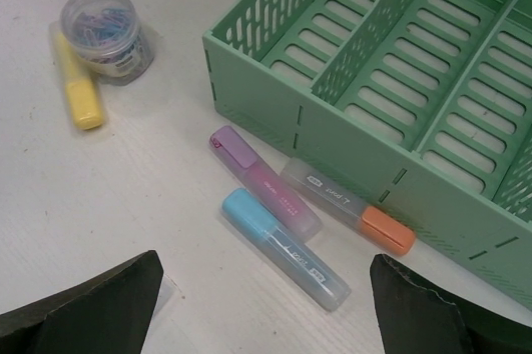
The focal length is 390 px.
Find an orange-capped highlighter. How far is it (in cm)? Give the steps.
Pixel: (347, 204)
Edge pixels: (285, 168), (410, 247)
Span in the image = sqrt((410 - 285)**2 + (247 - 168)**2) = 148 px
Real span ~ 11.5 cm
Distance from the camera = focal length * real span / span in the image = 390 * 11.5 / 148 = 30.3 cm
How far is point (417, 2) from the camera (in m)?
0.39
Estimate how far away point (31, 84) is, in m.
0.34
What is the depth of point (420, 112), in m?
0.35
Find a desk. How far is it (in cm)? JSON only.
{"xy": [82, 204], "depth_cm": 31.1}
